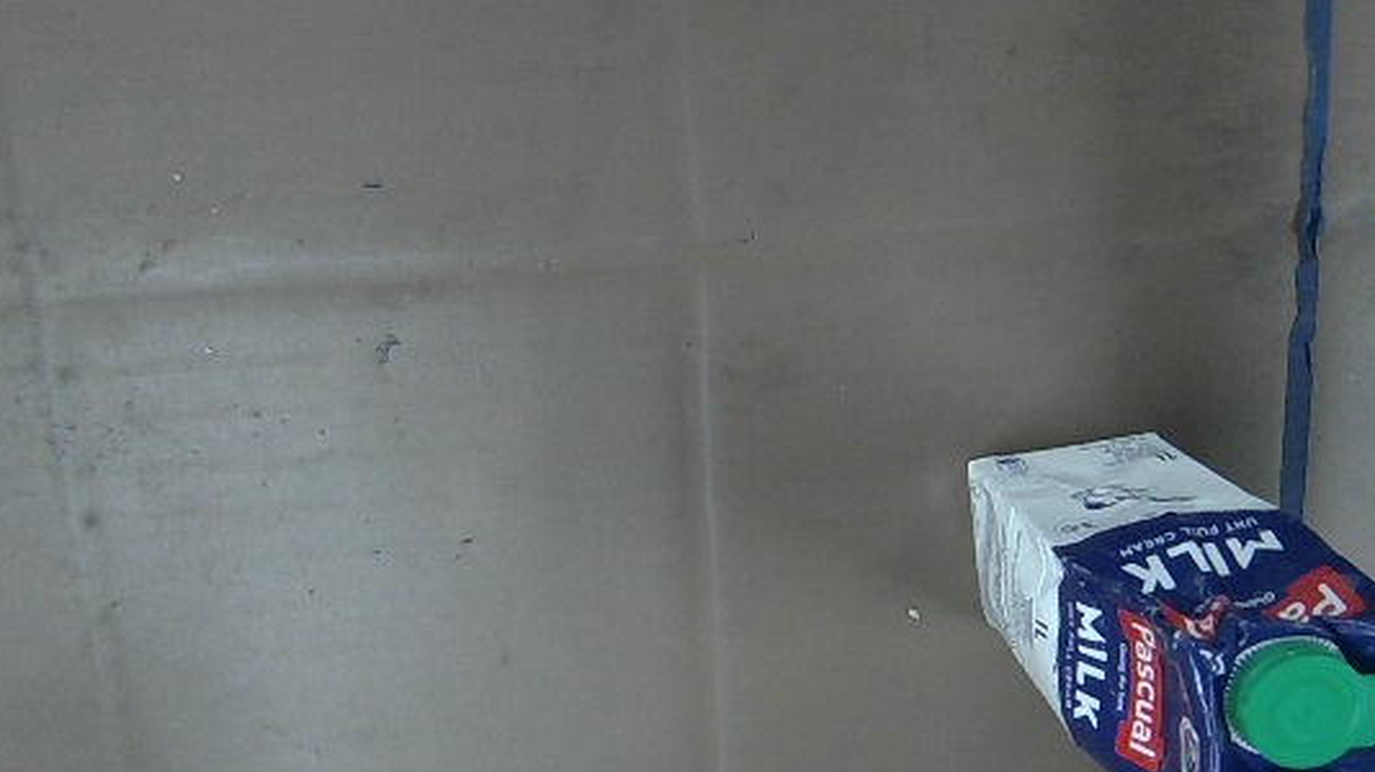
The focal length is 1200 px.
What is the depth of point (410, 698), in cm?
48.8
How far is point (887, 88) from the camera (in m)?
0.44
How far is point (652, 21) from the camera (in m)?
0.43
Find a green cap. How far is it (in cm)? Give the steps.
Position in the image: (1299, 708)
Edges: (1306, 636), (1306, 768)
Size in the image = 768 - 636 = 132 px
Actual size: about 3.2 cm
Distance from the camera = focal length * actual size / size in the image = 1200 * 3.2 / 132 = 29.1 cm
